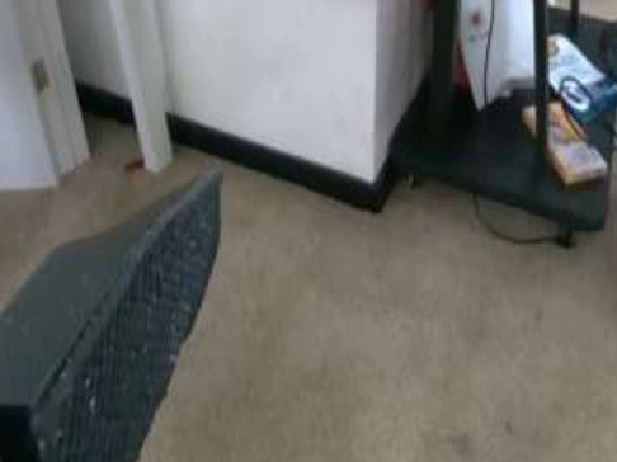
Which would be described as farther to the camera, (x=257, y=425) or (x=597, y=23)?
(x=597, y=23)

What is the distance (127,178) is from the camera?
1325 mm

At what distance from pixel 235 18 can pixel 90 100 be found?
442 millimetres

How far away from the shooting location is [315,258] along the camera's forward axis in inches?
45.15

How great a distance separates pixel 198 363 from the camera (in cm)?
102.5

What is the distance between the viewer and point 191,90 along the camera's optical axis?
4.266 ft

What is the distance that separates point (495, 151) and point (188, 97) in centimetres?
63.2

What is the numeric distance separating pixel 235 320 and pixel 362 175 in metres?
0.317

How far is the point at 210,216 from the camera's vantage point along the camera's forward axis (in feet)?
0.380

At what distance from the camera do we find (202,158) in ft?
4.397

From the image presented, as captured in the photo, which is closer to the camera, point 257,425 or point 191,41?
point 257,425

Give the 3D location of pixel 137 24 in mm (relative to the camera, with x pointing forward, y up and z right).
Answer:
(1192, 287, -309)

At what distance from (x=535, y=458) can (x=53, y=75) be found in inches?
39.61

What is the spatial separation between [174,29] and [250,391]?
56.4 cm

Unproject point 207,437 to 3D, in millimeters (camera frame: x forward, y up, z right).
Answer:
(947, -221, -138)

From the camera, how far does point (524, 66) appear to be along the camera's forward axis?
119.7 cm

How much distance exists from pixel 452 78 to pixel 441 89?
0.028 meters

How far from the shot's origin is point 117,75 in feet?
4.517

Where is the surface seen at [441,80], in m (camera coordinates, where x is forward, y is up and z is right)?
(1.161, 0.217, 0.257)

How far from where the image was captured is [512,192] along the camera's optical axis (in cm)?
112.7

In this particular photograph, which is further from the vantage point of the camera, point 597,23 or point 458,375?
point 597,23
